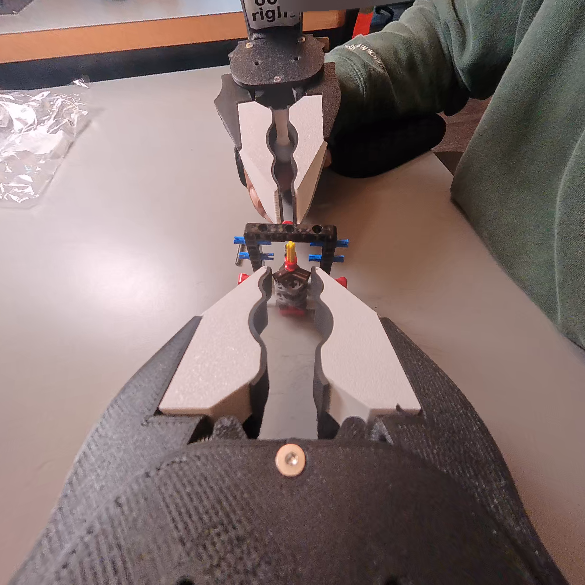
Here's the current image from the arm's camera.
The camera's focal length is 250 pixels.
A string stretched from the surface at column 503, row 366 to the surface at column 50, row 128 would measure 58.8 cm.
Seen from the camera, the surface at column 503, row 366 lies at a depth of 19.0 cm.
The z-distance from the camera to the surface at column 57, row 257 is 24.9 cm.
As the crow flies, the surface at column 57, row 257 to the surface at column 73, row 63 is 43.0 cm.
